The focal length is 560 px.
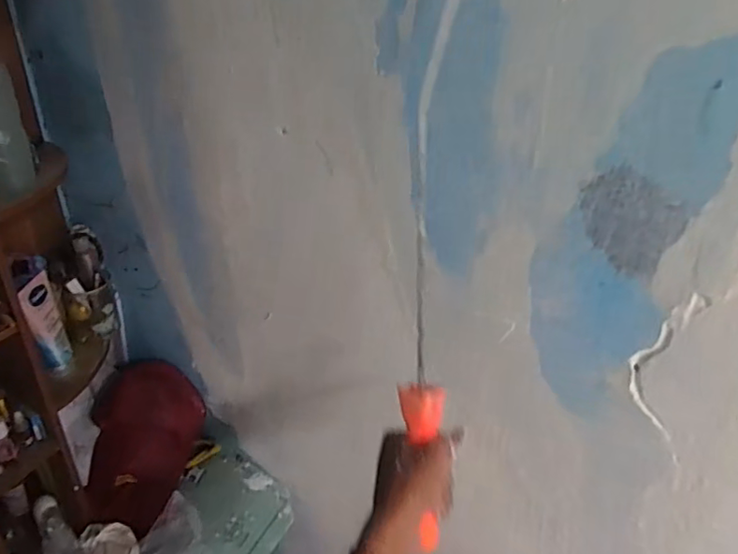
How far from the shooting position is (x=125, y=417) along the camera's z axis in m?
1.01

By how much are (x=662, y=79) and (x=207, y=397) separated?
34.74 inches

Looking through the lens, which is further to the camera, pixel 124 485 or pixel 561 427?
pixel 124 485

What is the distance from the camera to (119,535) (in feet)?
3.00

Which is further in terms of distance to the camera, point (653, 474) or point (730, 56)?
point (653, 474)

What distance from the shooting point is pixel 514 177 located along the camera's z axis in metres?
0.58

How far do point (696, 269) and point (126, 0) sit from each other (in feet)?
2.35

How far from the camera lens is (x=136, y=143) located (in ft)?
2.65

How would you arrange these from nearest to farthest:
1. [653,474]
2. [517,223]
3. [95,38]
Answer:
[517,223] → [653,474] → [95,38]

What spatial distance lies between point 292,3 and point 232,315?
0.52 metres

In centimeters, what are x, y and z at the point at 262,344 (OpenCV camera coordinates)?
(-18.2, 10.9, 92.6)

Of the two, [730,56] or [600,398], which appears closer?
[730,56]

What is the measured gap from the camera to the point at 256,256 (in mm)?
810

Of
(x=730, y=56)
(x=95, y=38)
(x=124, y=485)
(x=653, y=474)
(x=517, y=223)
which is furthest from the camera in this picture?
(x=124, y=485)

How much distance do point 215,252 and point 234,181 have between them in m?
0.15

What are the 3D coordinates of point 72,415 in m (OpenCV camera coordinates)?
(-0.572, 0.265, 1.029)

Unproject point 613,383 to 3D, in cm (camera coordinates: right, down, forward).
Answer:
(23.9, 10.3, 64.5)

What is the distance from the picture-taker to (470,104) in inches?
22.21

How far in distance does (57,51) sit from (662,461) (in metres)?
0.99

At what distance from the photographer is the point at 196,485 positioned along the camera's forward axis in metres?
1.08

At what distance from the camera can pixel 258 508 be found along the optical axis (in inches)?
40.77

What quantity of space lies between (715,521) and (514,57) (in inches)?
20.16

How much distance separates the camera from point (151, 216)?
0.88m
